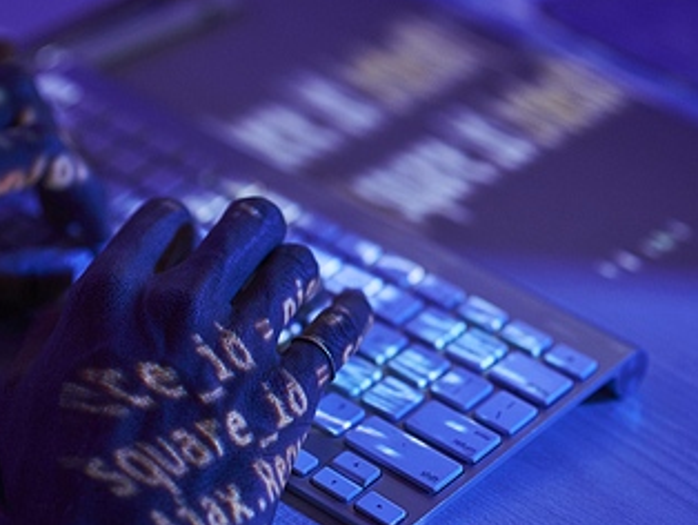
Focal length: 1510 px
Q: For this image, determine the depth of the keyboard key seen at column 403, row 454. (in mm)
A: 536 millimetres
Q: how far away is the computer keyboard from the camera in this shot
(in mm)
A: 568 millimetres
Q: Guess the length of the keyboard key seen at column 403, row 454. (in mm)
A: 40 millimetres
